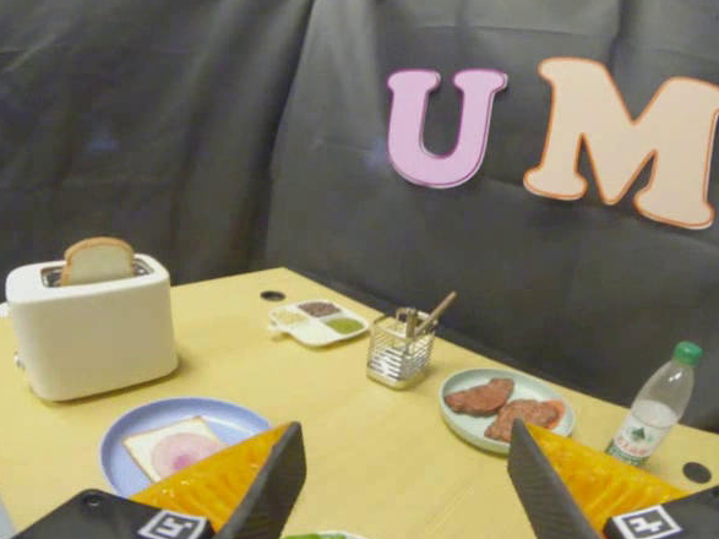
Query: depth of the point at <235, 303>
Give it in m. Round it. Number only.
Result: 0.80
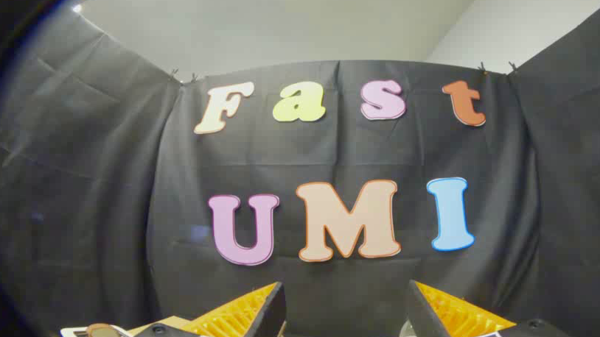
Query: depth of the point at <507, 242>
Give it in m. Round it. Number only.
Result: 0.64
